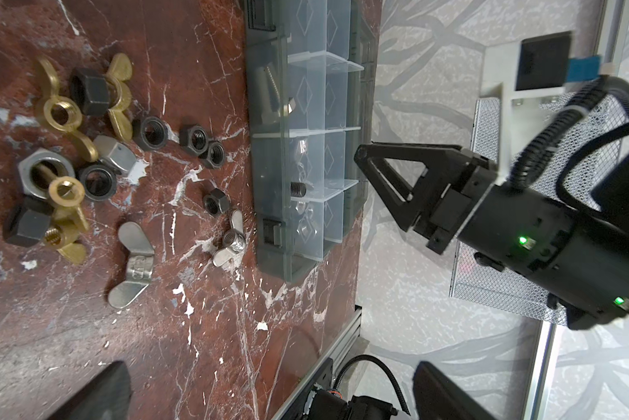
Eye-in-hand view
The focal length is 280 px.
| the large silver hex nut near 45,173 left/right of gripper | Left. |
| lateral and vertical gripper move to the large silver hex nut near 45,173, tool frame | Left 0.115 m; up 0.043 m. |
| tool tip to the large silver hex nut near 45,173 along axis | 0.074 m. |
